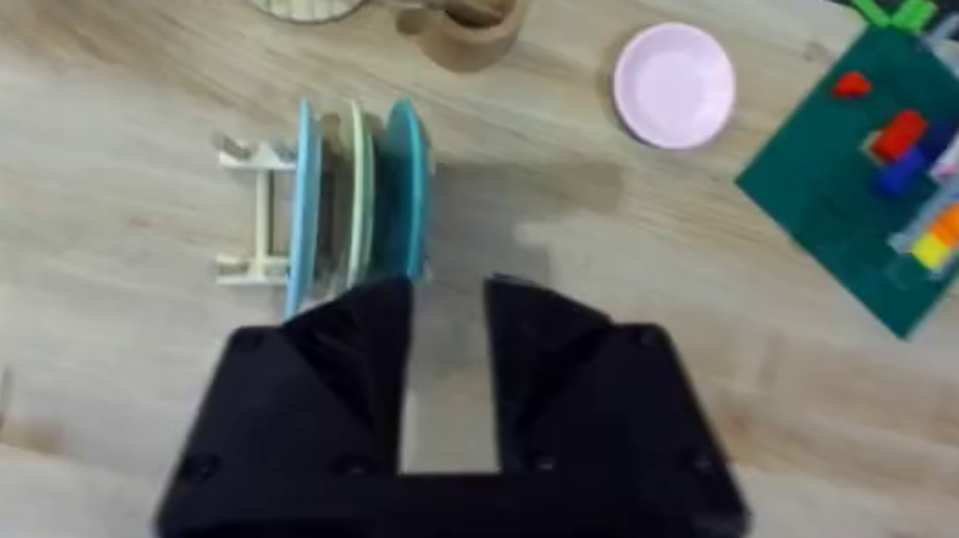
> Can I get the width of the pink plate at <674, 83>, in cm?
8.0 cm
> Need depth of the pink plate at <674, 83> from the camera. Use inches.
15.8 in
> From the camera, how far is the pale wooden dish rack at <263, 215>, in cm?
37.4 cm
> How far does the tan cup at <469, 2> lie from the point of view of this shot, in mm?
343 mm
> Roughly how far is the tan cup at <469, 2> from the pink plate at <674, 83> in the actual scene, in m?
0.148 m
